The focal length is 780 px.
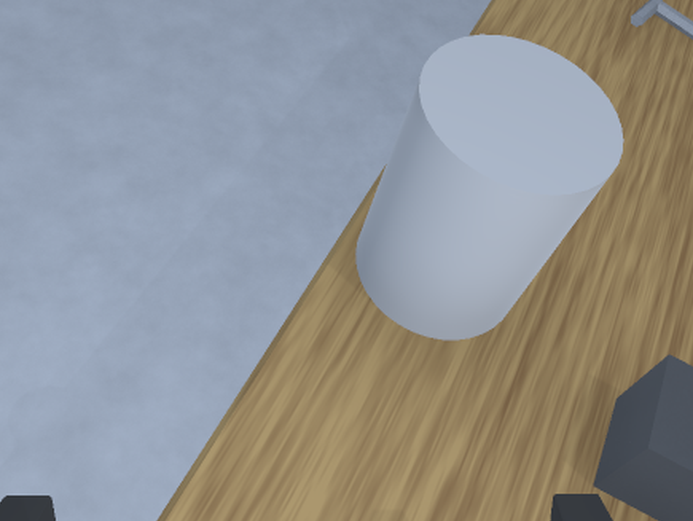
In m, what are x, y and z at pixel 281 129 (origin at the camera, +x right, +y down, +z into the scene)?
(-0.105, -0.211, 1.260)

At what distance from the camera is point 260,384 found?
21.3 cm

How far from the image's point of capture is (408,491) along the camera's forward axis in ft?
0.671

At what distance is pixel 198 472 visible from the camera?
0.645 feet

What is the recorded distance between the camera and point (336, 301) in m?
0.232

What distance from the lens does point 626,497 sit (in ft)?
0.697

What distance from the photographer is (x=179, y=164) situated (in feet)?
3.868

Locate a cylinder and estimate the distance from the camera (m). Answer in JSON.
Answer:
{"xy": [483, 184], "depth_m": 0.175}

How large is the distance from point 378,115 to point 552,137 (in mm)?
1159

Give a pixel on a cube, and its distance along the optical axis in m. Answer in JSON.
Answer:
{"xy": [685, 448], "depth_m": 0.193}

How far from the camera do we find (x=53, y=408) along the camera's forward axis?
37.16 inches

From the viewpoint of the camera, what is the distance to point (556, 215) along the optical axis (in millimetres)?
183

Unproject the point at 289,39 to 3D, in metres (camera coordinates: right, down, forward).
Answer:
(-0.101, -0.394, 1.382)
